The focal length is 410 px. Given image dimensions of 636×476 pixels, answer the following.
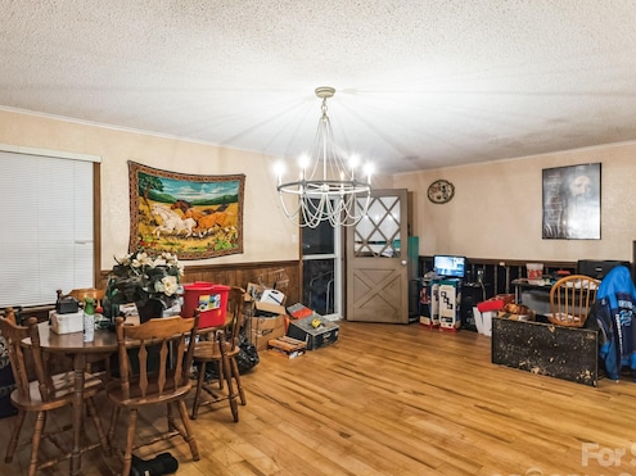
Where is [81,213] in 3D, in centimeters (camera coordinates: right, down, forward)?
(-226, -23, 381)

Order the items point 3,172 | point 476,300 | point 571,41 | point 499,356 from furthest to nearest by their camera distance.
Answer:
1. point 476,300
2. point 499,356
3. point 3,172
4. point 571,41

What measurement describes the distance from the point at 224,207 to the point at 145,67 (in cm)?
235

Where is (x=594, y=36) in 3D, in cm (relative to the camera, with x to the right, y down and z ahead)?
(153, -112, 234)

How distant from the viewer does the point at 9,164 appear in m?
3.39

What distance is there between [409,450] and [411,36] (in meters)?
2.49

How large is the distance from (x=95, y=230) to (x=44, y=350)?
1910 millimetres

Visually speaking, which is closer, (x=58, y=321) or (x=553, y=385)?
(x=58, y=321)

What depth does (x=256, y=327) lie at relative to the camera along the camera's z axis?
4629mm

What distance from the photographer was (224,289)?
9.82 feet

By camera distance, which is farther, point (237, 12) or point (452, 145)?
point (452, 145)

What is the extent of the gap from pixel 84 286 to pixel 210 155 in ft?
6.52

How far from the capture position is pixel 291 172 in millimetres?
5646

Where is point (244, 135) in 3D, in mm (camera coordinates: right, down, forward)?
(-807, -1123, 4457)

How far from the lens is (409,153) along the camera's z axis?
5403mm

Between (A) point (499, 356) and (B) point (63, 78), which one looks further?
(A) point (499, 356)

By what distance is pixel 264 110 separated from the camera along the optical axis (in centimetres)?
360

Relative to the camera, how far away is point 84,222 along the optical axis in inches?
151

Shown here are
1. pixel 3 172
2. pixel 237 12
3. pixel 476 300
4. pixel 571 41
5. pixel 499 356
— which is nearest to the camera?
pixel 237 12

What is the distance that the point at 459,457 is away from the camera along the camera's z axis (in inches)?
99.0

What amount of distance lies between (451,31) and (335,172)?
3962 mm

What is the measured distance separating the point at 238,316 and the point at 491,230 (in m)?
4.35

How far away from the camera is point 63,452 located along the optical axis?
7.87 ft
